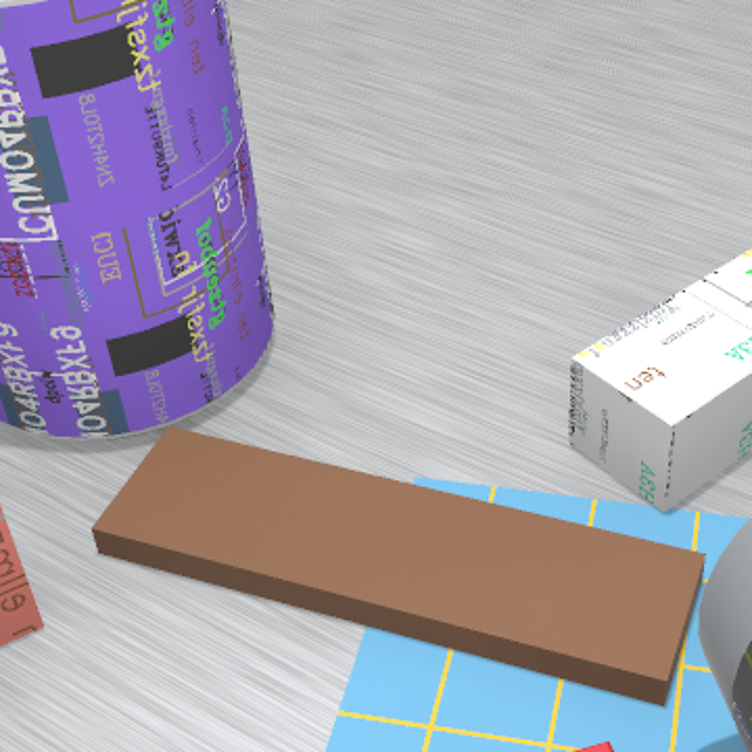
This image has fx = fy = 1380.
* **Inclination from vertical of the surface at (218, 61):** 0 deg
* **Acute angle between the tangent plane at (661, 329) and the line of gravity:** 90 deg
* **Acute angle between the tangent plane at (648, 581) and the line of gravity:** 90 deg
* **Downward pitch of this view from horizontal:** 41 deg
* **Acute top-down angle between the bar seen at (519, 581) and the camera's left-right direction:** 23 deg
